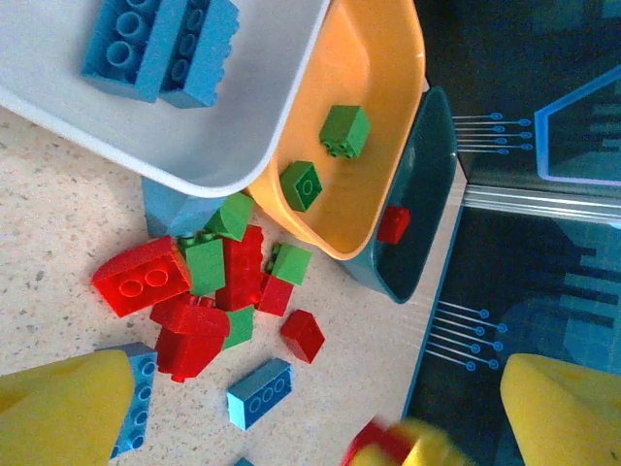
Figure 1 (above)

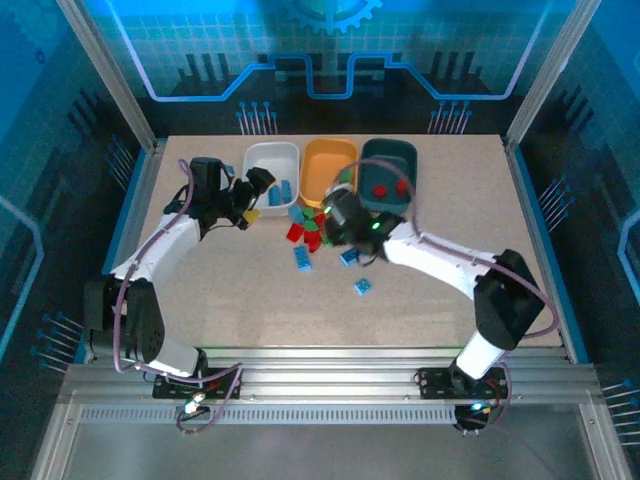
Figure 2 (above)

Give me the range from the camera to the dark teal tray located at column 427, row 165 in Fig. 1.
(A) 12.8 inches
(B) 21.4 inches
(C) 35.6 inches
(B)
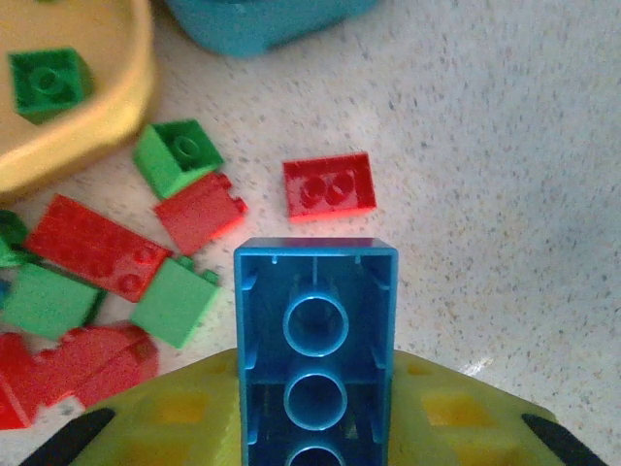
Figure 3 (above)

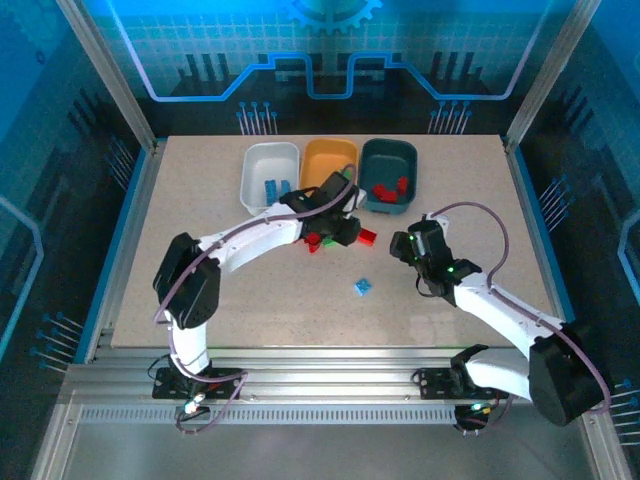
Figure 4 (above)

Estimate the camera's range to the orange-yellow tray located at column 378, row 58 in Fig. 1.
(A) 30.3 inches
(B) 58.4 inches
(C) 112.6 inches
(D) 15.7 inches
(D)
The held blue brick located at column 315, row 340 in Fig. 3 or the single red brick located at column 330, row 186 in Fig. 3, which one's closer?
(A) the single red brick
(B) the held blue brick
(B)
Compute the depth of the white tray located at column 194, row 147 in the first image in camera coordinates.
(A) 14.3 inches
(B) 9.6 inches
(B)
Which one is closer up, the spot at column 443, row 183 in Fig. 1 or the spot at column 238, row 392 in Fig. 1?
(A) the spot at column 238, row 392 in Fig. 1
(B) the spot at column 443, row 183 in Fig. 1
(A)
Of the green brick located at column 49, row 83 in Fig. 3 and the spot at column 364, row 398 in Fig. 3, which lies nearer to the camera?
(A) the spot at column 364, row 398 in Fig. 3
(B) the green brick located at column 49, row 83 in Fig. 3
(A)
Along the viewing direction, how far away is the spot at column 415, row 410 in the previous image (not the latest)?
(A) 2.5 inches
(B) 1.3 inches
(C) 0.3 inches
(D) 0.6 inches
(A)
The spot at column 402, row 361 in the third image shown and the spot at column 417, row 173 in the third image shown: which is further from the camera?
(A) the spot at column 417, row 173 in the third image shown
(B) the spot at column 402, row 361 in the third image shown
(A)
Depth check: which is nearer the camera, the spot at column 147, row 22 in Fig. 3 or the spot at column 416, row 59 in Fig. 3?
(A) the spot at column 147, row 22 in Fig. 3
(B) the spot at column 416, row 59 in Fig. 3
(A)
